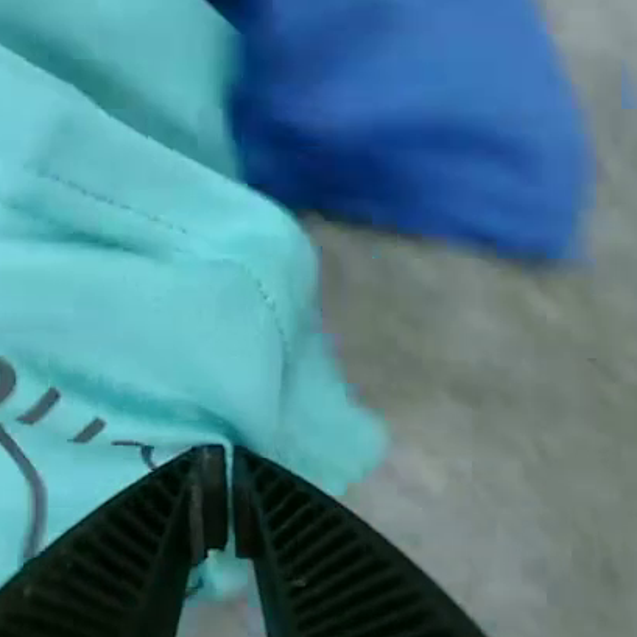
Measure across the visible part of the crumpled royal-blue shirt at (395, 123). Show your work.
Physical size ≈ 9.2 cm
Endpoints: (232, 123), (581, 123)
Apparent size = 581 − 232 = 349 px
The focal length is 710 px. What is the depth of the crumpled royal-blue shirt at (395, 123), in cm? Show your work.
Distance = focal length × physical size / apparent size = 710 × 9.2 / 349 = 18.7 cm
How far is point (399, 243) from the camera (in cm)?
19.4
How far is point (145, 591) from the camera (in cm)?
9.4
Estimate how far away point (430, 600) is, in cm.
9.0
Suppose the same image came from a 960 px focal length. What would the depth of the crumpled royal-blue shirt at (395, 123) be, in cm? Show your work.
Distance = focal length × physical size / apparent size = 960 × 9.2 / 349 = 25.3 cm
